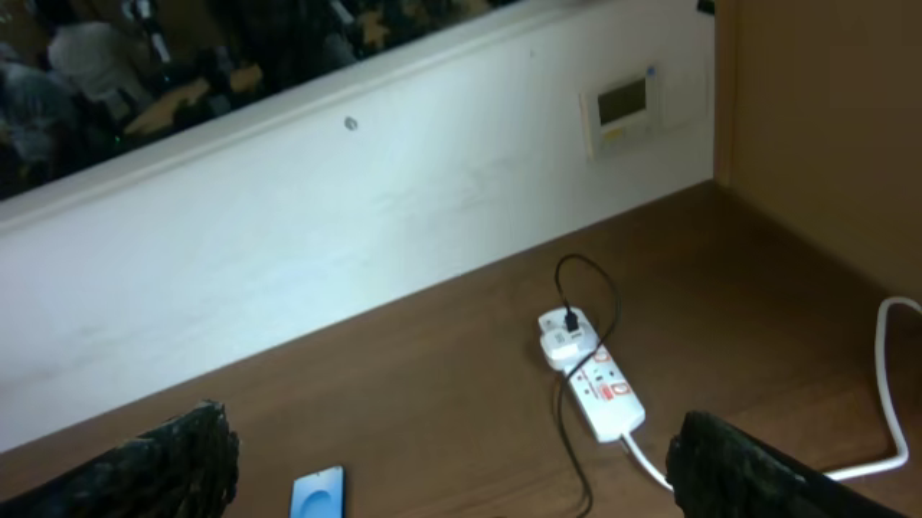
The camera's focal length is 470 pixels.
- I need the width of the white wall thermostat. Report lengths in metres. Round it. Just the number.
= 0.13
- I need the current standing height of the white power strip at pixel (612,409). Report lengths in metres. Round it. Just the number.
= 0.06
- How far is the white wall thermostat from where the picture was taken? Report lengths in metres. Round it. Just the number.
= 0.73
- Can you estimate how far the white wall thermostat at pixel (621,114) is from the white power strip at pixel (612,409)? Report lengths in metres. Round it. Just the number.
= 0.45
